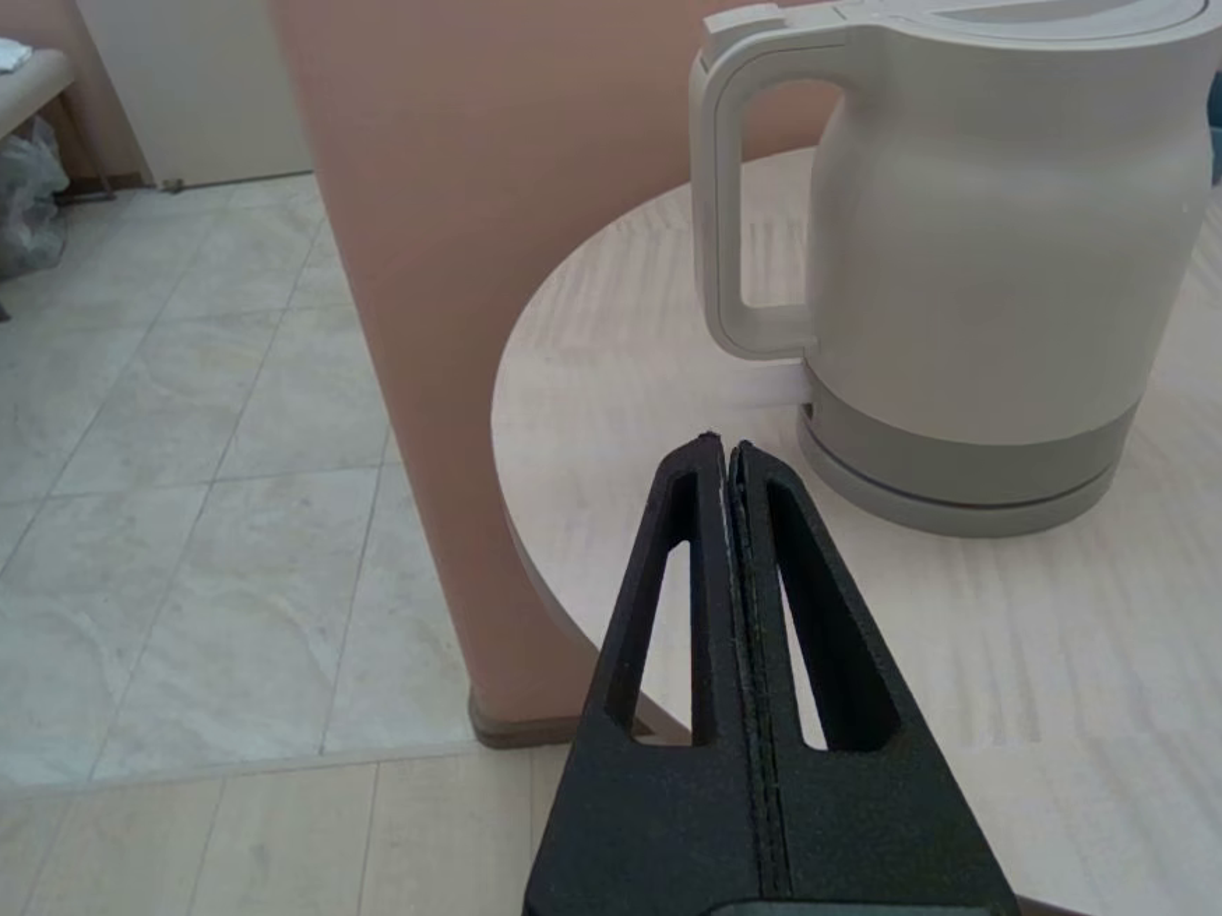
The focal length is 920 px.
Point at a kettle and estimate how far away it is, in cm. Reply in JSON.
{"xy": [981, 266], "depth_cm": 30.9}
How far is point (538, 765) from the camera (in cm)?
118.9
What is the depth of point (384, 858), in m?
1.109
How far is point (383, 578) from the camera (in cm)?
143.9
